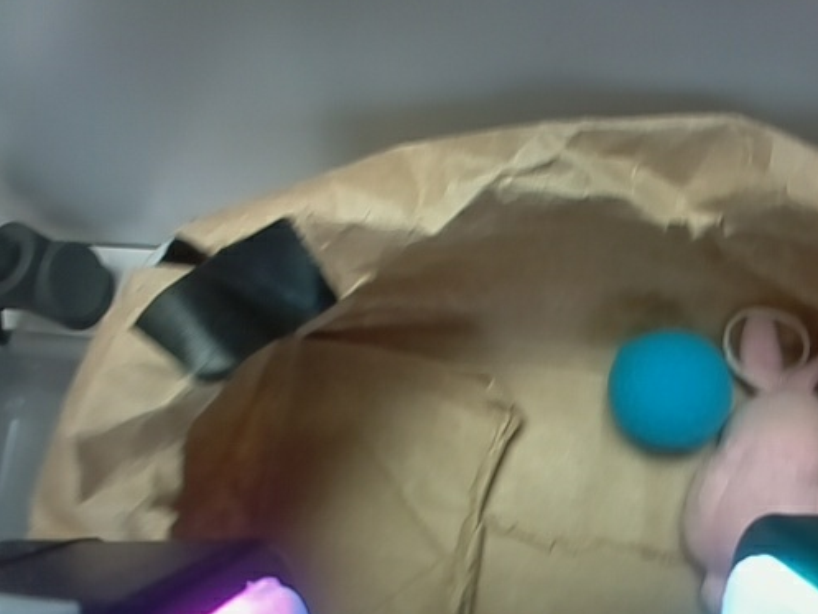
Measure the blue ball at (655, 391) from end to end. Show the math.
Actual size ≈ 3.9 cm
Endpoints: (608, 391), (733, 391)
Size in pixels = 733 − 608 = 125 px
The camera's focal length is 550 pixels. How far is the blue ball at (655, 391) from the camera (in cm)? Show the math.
Distance = focal length × actual size ÷ size in pixels = 550 × 3.9 ÷ 125 = 17.2 cm
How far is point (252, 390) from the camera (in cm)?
20.2
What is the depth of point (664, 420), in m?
0.170
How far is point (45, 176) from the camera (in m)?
0.219
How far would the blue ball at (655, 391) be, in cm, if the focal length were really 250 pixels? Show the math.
Distance = focal length × actual size ÷ size in pixels = 250 × 3.9 ÷ 125 = 7.8 cm
